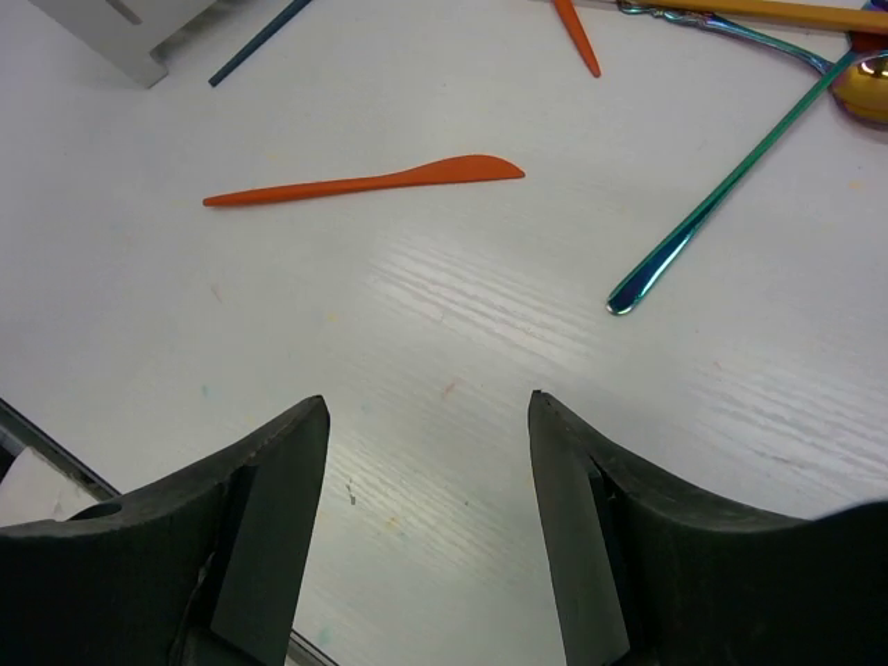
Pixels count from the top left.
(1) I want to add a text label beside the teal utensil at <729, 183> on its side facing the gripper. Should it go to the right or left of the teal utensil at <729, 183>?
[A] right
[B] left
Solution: [B] left
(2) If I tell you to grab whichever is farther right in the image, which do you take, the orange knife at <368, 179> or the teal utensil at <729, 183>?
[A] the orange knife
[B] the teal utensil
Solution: [B] the teal utensil
